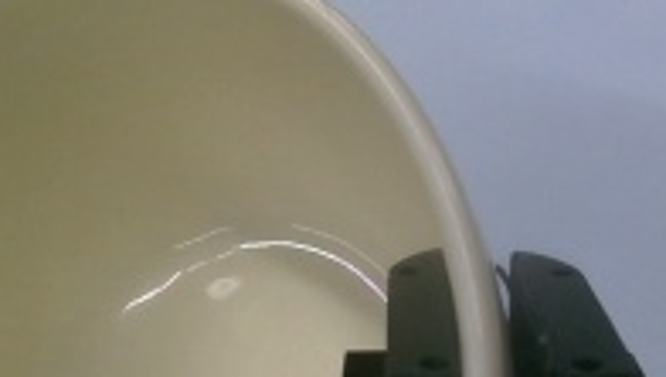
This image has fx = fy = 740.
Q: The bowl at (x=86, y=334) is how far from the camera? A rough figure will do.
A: 6 inches
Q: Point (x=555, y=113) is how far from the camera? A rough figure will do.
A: 11 inches
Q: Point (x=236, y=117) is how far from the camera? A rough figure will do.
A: 5 inches
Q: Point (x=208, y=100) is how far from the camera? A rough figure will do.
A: 5 inches
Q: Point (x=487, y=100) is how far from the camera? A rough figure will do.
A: 12 inches
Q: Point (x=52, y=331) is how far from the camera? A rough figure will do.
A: 6 inches
